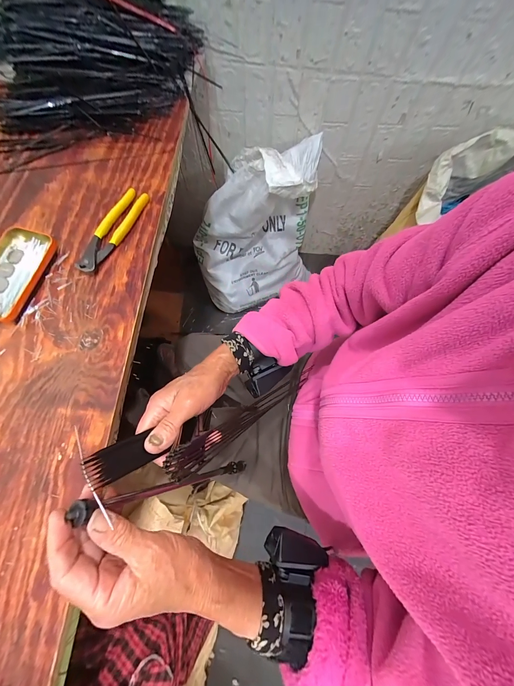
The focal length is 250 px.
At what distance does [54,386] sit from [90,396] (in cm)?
5.3

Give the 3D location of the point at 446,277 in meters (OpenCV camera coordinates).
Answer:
(0.150, -0.052, 0.199)

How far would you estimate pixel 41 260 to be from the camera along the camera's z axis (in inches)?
15.32

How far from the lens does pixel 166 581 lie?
0.668 ft

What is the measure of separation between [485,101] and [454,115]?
7.0cm

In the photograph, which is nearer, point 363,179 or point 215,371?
point 215,371

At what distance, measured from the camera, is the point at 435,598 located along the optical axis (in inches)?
6.54

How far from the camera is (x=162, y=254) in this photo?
1108mm

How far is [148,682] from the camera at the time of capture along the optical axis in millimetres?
376

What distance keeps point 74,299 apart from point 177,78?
21.56 inches

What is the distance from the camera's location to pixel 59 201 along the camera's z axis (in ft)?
1.44

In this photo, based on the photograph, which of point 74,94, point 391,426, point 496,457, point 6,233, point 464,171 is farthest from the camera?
point 464,171

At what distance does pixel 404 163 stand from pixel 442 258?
2.965 feet

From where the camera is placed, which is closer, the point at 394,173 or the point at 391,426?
the point at 391,426

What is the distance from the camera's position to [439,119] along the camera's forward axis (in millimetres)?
740

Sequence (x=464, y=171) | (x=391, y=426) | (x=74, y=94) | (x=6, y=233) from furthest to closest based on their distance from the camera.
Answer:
1. (x=464, y=171)
2. (x=74, y=94)
3. (x=6, y=233)
4. (x=391, y=426)

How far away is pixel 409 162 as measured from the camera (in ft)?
2.85

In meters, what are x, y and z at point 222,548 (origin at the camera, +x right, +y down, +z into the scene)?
(-0.100, 0.605, 0.743)

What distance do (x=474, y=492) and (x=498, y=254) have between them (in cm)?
15.7

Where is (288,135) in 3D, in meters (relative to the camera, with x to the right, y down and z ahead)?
(0.100, -0.651, 0.788)

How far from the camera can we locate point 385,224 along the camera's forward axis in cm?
115.6

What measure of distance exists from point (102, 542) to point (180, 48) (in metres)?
0.83

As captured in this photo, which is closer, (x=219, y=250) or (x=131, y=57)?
(x=131, y=57)
